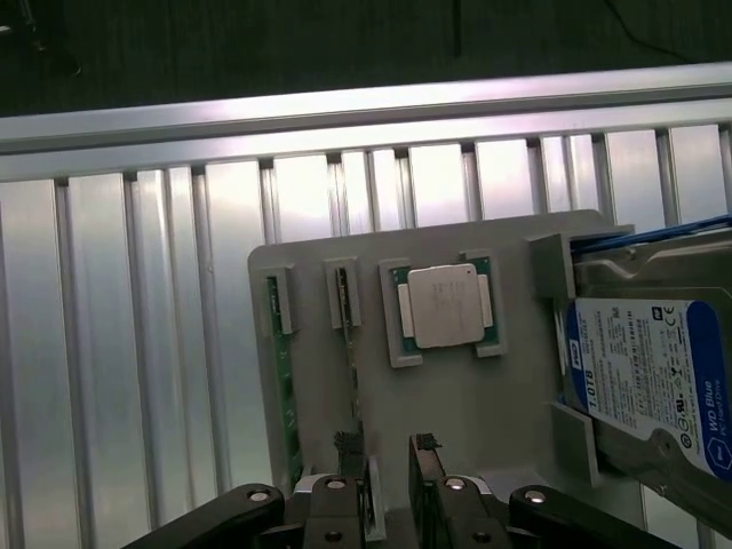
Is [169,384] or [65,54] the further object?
[65,54]

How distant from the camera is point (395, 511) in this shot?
0.250 m

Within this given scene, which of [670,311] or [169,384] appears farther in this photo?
[169,384]

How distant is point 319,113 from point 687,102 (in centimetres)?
22.6

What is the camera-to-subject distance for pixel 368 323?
0.253 m

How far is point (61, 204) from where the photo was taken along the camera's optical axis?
26.2cm

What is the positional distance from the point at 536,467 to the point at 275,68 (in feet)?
3.680

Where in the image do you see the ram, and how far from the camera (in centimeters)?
[352,376], 24.4 centimeters

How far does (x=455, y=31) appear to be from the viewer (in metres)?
1.140

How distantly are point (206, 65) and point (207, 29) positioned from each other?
0.315 ft

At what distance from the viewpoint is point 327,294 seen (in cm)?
25.4

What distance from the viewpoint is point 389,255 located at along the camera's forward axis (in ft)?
0.841

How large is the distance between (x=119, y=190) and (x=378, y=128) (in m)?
0.156

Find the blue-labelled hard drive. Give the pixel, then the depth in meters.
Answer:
(646,376), 0.177 meters

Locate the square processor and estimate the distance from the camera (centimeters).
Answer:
[444,307], 24.2 centimeters

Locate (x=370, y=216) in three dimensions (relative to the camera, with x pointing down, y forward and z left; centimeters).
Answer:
(-3.7, 26.4, -0.3)

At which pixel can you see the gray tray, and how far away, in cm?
(480, 422), 25.4 cm

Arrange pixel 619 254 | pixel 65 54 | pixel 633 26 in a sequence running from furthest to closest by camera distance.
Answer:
pixel 633 26
pixel 65 54
pixel 619 254

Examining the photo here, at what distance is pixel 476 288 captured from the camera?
9.57 inches

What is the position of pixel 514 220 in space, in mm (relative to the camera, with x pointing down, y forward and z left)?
(-35, 261, -86)

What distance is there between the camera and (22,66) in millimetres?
1096
